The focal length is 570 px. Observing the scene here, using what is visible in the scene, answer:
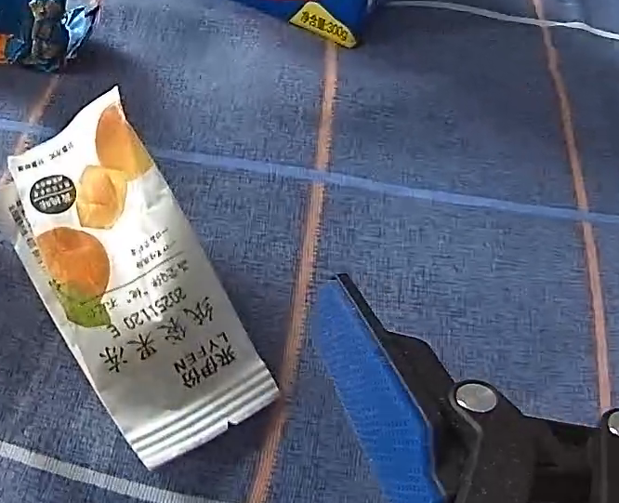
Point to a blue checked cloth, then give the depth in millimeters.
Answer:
(559, 236), 168 millimeters

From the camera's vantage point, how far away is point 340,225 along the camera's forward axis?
160mm

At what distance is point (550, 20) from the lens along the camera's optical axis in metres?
0.216

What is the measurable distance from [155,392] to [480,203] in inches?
4.21

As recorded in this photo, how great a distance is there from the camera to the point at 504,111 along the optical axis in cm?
18.9

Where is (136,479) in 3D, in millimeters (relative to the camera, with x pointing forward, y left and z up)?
(120, 35, -53)

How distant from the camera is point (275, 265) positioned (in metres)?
0.151

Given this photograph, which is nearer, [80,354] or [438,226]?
[80,354]

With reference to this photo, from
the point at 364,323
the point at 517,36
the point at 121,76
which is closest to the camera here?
the point at 364,323

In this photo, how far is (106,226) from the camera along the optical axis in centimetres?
12.6

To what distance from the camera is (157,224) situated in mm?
124

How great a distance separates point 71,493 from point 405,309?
9.3 cm

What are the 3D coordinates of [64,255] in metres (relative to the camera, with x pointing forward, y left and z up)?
(0.124, 0.056, -0.002)

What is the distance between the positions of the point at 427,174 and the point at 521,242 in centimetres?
3.6

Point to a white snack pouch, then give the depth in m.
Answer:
(132,264), 0.124 m

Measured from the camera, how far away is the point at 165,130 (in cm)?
16.7

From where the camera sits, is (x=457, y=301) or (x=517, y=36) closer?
(x=457, y=301)

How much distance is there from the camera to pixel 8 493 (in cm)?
11.1

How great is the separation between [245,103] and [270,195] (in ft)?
0.114
